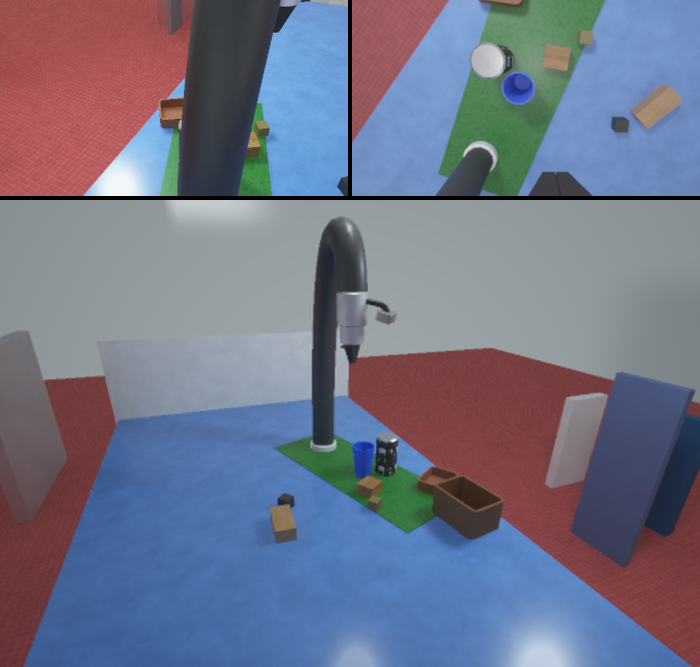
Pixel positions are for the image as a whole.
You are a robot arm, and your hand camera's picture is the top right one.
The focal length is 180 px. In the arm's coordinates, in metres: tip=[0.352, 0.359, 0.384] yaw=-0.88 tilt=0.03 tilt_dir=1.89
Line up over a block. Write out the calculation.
Block: at (556, 57)
Going straight down, the gripper lands at: (544, 87)
Offset right in the image ≈ 0.025 m
Offset up in the image ≈ 0.076 m
Image right, in the arm's axes = (cos(yaw), sin(yaw)) = (cos(-0.88), sin(-0.88)) = (0.637, -0.771)
Image up, in the arm's axes = (-sin(yaw), cos(yaw)) = (0.771, 0.637)
Move = offset right × image right + offset up × image up = 0.025 × (0.637, -0.771) + 0.076 × (0.771, 0.637) = (0.075, 0.029) m
New position = tip + move = (0.352, 0.359) + (0.075, 0.029) = (0.427, 0.388) m
Length of the move = √(0.075² + 0.029²) = 0.080 m
Lined up before moving (within 0.02 m)? 0.080 ≥ 0.02, so no
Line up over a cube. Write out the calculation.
Cube: at (585, 37)
Going straight down, the gripper lands at: (544, 87)
Offset right in the image ≈ 0.089 m
Offset up in the image ≈ 0.119 m
Image right, in the arm's axes = (cos(yaw), sin(yaw)) = (cos(-0.88), sin(-0.88)) = (0.637, -0.771)
Image up, in the arm's axes = (-sin(yaw), cos(yaw)) = (0.771, 0.637)
Move = offset right × image right + offset up × image up = 0.089 × (0.637, -0.771) + 0.119 × (0.771, 0.637) = (0.148, 0.007) m
New position = tip + move = (0.352, 0.359) + (0.148, 0.007) = (0.500, 0.366) m
Length of the move = √(0.148² + 0.007²) = 0.148 m
Lined up before moving (within 0.02 m)? 0.148 ≥ 0.02, so no
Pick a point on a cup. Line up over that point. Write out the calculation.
Cup: at (518, 88)
Going straight down, the gripper lands at: (544, 87)
Offset right in the image ≈ -0.065 m
Offset up in the image ≈ -0.002 m
Image right, in the arm's axes = (cos(yaw), sin(yaw)) = (cos(-0.88), sin(-0.88)) = (0.637, -0.771)
Image up, in the arm's axes = (-sin(yaw), cos(yaw)) = (0.771, 0.637)
Move = offset right × image right + offset up × image up = -0.065 × (0.637, -0.771) + (-0.002) × (0.771, 0.637) = (-0.043, 0.049) m
New position = tip + move = (0.352, 0.359) + (-0.043, 0.049) = (0.309, 0.408) m
Length of the move = √((-0.043)² + 0.049²) = 0.065 m
Lined up before moving (within 0.02 m)? 0.065 ≥ 0.02, so no
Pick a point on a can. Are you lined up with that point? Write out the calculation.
Can: at (491, 60)
Going straight down, the gripper lands at: (544, 87)
Offset right in the image ≈ -0.100 m
Offset up in the image ≈ 0.069 m
Image right, in the arm's axes = (cos(yaw), sin(yaw)) = (cos(-0.88), sin(-0.88)) = (0.637, -0.771)
Image up, in the arm's axes = (-sin(yaw), cos(yaw)) = (0.771, 0.637)
Move = offset right × image right + offset up × image up = -0.100 × (0.637, -0.771) + 0.069 × (0.771, 0.637) = (-0.011, 0.121) m
New position = tip + move = (0.352, 0.359) + (-0.011, 0.121) = (0.341, 0.480) m
Length of the move = √((-0.011)² + 0.121²) = 0.121 m
Lined up (within 0.02 m)? 0.121 ≥ 0.02, so no
